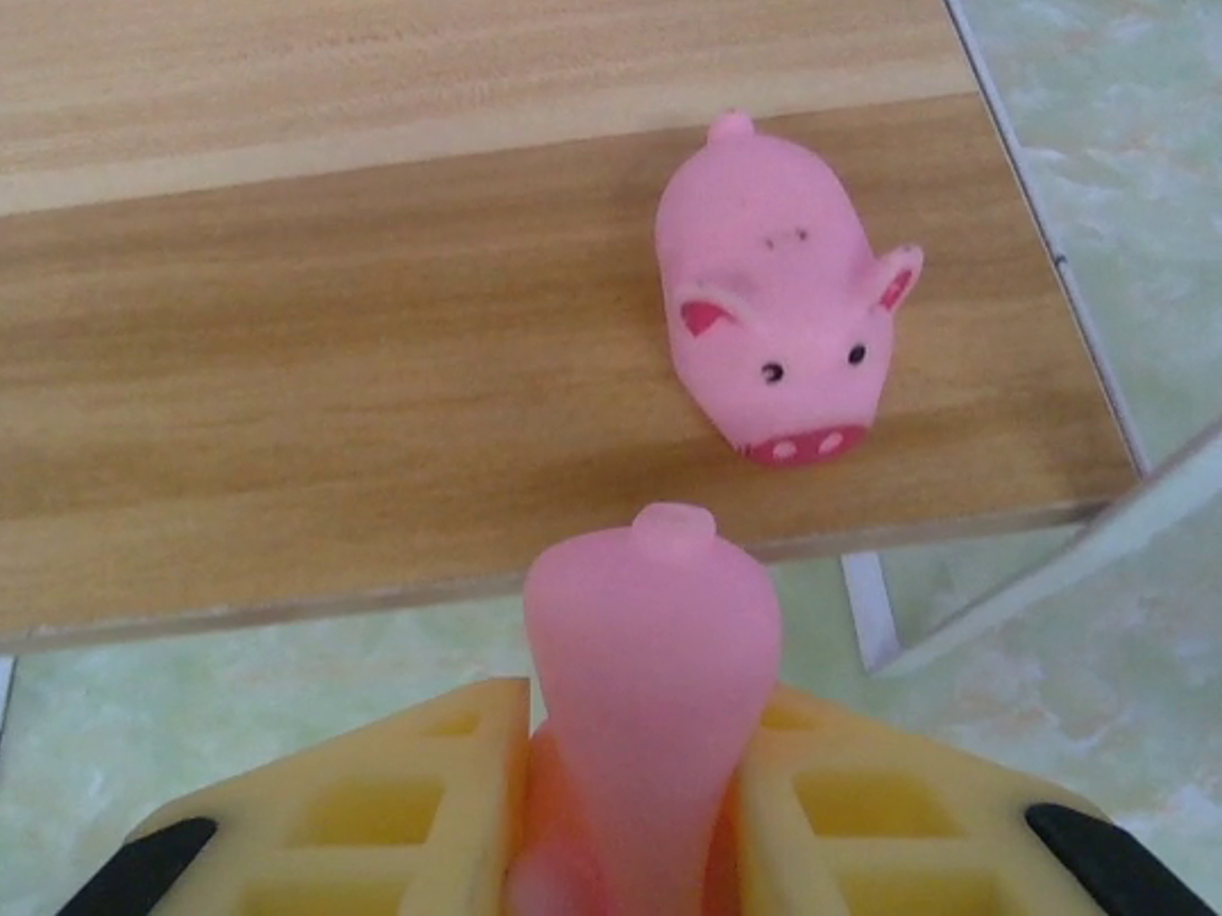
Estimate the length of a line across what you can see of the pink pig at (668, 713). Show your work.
Real size ≈ 1.8 cm
Edges: (547, 707), (758, 718)
Size in pixels = √((758 - 547)² + (718 - 707)²) = 211 px
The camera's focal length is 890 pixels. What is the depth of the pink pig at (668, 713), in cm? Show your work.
Depth = focal length · real size / size in pixels = 890 · 1.8 / 211 = 7.6 cm
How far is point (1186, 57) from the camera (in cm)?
37.0
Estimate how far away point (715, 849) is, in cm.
7.5
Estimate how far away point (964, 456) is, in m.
0.131
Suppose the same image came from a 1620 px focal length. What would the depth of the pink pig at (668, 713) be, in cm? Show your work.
Depth = focal length · real size / size in pixels = 1620 · 1.8 / 211 = 13.8 cm
